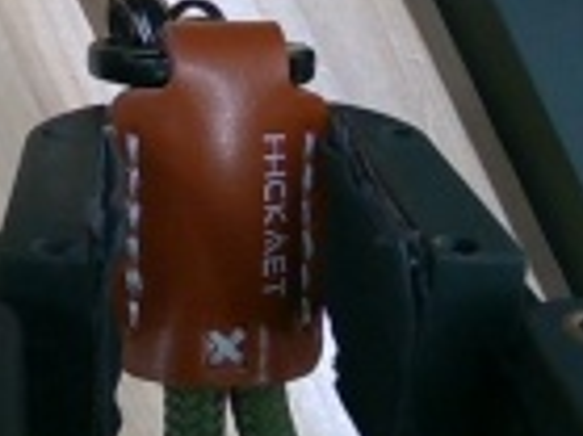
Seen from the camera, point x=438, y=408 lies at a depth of 7.8cm.
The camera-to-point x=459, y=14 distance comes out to 24.5cm.
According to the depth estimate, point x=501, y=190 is 25.8cm from the camera.
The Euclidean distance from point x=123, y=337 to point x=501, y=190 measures 18.6cm.
